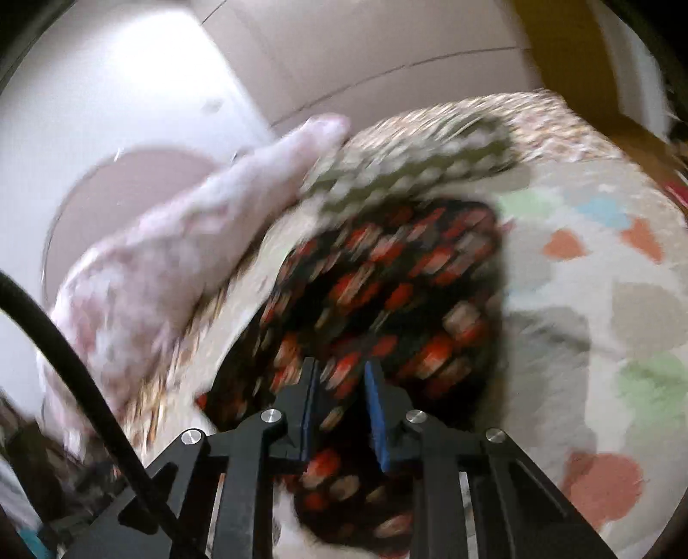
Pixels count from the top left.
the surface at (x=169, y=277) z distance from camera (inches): 18.6
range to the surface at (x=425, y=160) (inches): 15.4
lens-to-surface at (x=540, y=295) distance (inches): 8.6
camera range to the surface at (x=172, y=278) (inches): 18.8
